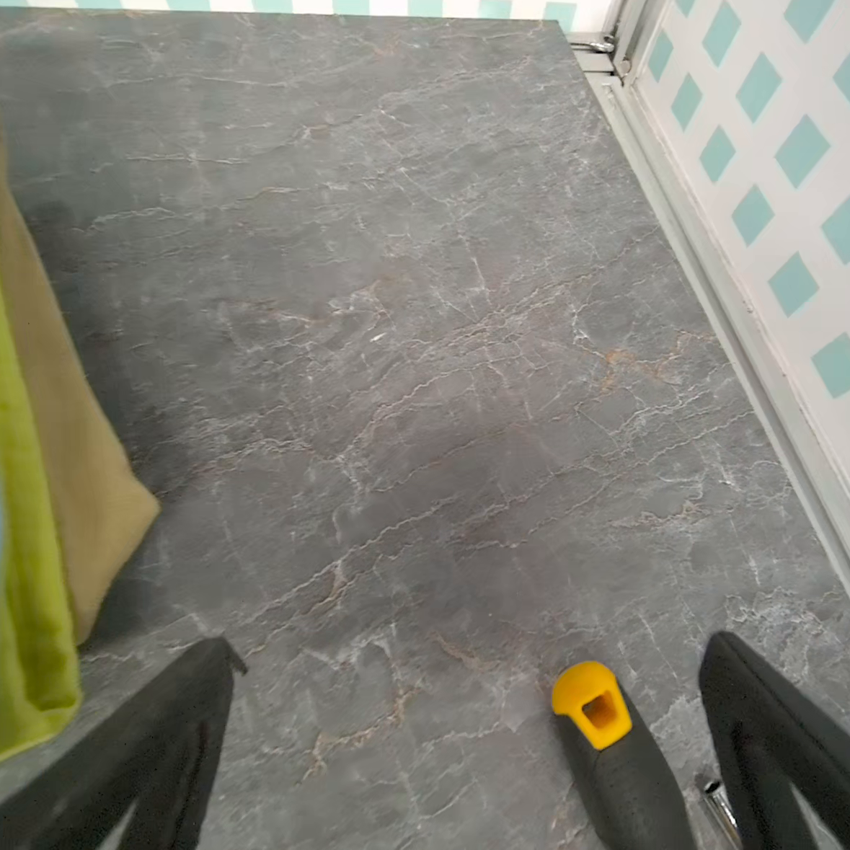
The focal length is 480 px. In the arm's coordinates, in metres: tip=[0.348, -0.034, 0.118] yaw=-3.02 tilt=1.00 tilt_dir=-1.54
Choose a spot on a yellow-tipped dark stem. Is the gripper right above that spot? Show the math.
Yellow-tipped dark stem: at (592, 704)
Spot straight below the gripper: (429, 693)
Error right in the picture ≈ 0.057 m
Error up in the picture ≈ -0.004 m
Picture right, in the arm's axes = (cos(yaw), sin(yaw)) = (cos(-3.02), sin(-3.02)) = (-0.993, -0.121)
Picture up, in the arm's axes = (-sin(yaw), cos(yaw)) = (0.121, -0.993)
Move = error right · picture right + error up · picture up = 0.057 · (-0.993, -0.121) + (-0.004) · (0.121, -0.993) = (-0.057, -0.003) m
New position = tip + move = (0.348, -0.034) + (-0.057, -0.003) = (0.291, -0.037) m
Length of the move = √((-0.057)² + (-0.003)²) = 0.057 m
Lined up (within 0.02 m)? 0.057 ≥ 0.02, so no
